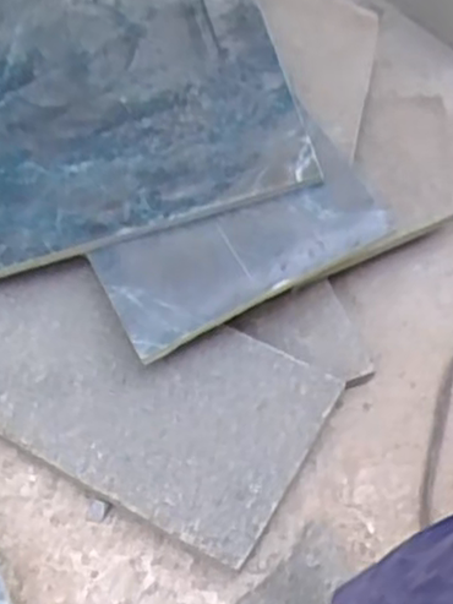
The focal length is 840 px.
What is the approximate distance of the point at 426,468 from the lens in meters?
0.588

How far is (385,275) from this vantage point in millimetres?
664

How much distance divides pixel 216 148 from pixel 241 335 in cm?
13.7

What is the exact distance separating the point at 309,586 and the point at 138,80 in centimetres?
39.2

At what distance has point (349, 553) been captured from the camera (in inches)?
21.47

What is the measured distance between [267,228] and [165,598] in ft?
0.842

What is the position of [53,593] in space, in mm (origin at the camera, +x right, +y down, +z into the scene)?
(-112, 188, 529)

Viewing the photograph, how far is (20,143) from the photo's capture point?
64.6 centimetres

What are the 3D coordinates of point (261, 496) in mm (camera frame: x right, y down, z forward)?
(23, 129, 548)

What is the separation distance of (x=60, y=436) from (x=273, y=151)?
25.1cm

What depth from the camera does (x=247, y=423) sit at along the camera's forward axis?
0.573m

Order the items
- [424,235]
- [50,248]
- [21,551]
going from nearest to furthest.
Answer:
[21,551] < [50,248] < [424,235]

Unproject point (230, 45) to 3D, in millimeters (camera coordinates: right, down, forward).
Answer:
(3, -195, 657)

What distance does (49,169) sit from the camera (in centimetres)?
63.2

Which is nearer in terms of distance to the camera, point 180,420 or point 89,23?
point 180,420

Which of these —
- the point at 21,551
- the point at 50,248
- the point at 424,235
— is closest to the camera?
the point at 21,551

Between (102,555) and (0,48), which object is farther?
(0,48)

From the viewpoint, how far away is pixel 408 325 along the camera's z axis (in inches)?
25.59

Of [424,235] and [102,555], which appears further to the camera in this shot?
[424,235]

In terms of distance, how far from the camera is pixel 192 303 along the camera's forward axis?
572 millimetres

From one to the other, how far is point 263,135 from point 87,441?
25.1 centimetres

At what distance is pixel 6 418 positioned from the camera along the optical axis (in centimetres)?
57.5

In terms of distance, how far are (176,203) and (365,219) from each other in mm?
133
